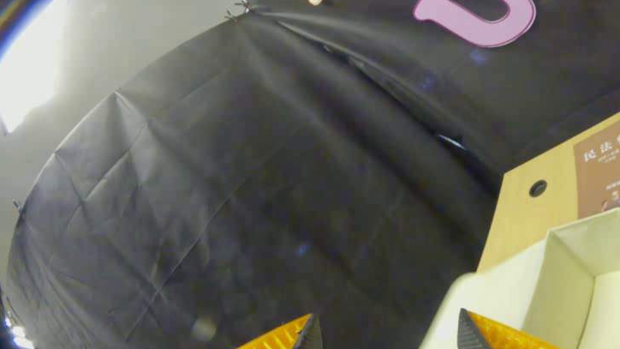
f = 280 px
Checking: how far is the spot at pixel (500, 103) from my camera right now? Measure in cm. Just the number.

71.0

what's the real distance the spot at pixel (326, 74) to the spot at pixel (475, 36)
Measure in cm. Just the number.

51.6

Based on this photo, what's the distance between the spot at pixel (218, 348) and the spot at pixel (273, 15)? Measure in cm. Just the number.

138.1

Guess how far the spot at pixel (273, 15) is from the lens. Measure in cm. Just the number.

106.7

